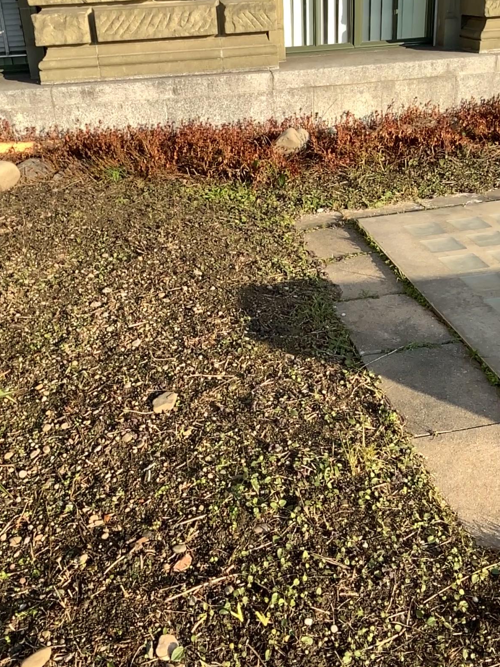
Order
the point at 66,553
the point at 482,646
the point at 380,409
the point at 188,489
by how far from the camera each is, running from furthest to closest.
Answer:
the point at 380,409
the point at 188,489
the point at 66,553
the point at 482,646

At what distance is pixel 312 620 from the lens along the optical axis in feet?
5.13

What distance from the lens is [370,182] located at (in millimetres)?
4620

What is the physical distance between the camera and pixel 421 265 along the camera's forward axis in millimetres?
3310

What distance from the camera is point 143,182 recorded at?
4764 millimetres

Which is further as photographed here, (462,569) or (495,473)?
(495,473)

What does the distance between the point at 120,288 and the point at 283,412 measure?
1282 mm

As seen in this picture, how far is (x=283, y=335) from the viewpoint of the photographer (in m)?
2.77

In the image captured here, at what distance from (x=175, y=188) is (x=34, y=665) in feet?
11.8

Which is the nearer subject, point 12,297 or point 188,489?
point 188,489

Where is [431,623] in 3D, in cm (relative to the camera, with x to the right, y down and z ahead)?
(41, 65, 155)

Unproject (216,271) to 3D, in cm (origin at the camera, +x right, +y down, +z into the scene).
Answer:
(-17, -31, 338)

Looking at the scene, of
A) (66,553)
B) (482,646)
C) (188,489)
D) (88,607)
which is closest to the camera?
(482,646)

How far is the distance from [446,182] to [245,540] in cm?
350

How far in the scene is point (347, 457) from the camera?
206 cm

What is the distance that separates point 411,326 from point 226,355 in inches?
30.7

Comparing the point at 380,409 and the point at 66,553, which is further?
the point at 380,409

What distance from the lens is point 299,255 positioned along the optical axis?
11.7 ft

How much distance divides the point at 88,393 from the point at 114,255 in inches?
52.1

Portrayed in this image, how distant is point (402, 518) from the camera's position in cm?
184

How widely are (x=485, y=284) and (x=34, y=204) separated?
2.88 m

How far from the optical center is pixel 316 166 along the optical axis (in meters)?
4.79

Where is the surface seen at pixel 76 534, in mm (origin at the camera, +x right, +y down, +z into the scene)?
(-456, 525, 1818)
